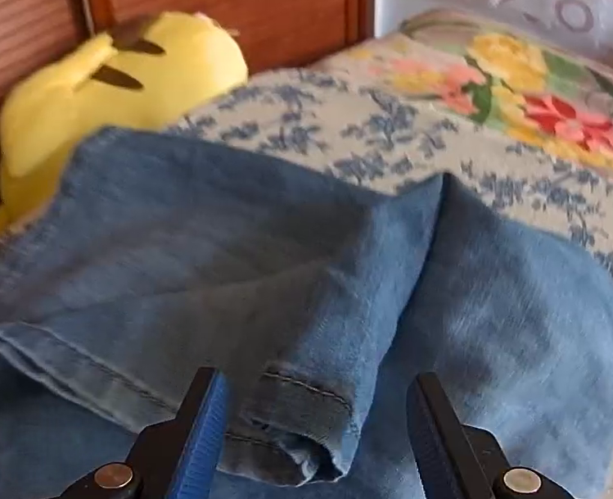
Question: Give the depth of point (312, 319) relative to the camera.
(1) 12.2 in (2) 5.7 in (3) 2.7 in
Answer: (2) 5.7 in

Question: Point (442, 160) vs point (269, 206), which is nearer the lens?
(1) point (269, 206) (2) point (442, 160)
Answer: (1) point (269, 206)

Question: For this image, is the camera closer to point (112, 129) or not, when compared with point (320, 493)?
(1) Yes (2) No
Answer: (2) No

Question: What depth would a depth sensor at the camera report for point (314, 399)?
(1) 2.4 in (2) 5.1 in
Answer: (2) 5.1 in

Question: How far does point (195, 274) lie from the point of view of this shot?
(1) 0.8 in (2) 3.7 in (3) 1.7 in (4) 7.9 in
Answer: (4) 7.9 in

